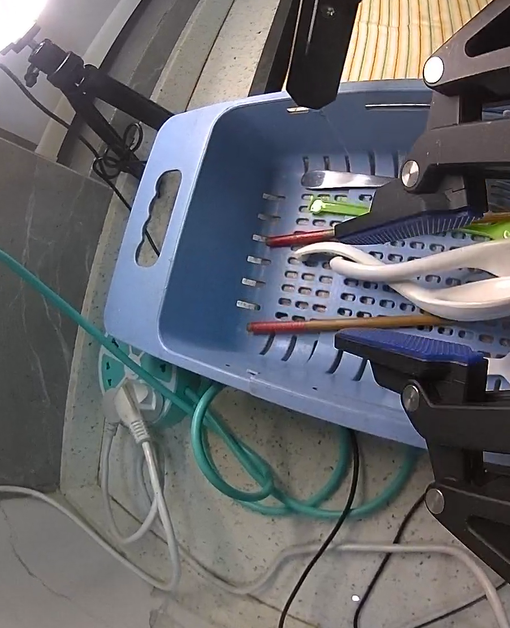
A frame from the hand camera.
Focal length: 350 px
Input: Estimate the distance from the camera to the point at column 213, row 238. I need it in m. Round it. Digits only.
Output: 0.23
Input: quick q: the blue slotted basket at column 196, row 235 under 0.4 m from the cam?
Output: yes
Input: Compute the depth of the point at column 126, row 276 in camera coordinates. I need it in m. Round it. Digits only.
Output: 0.23
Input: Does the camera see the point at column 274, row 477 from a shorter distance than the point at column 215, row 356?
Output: no
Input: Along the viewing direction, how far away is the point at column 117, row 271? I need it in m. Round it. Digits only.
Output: 0.24
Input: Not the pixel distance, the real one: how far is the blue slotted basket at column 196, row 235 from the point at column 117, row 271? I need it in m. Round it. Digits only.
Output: 0.07
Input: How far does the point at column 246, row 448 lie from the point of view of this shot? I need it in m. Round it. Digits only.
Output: 0.25
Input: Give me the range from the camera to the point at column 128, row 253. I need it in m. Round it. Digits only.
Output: 0.24
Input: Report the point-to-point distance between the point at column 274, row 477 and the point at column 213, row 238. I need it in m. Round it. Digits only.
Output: 0.18
